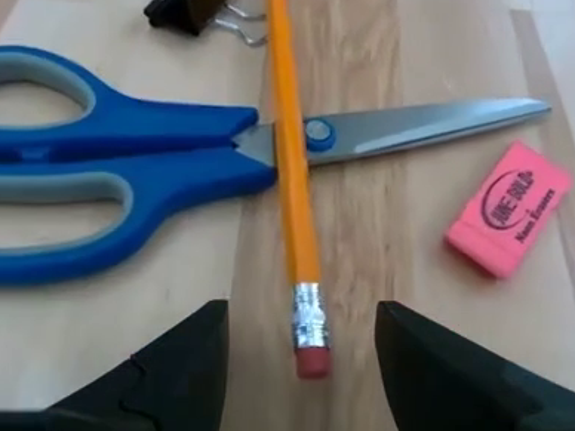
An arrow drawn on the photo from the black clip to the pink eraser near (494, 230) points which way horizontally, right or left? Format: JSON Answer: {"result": "right"}
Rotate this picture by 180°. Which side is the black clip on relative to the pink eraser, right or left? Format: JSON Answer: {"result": "right"}
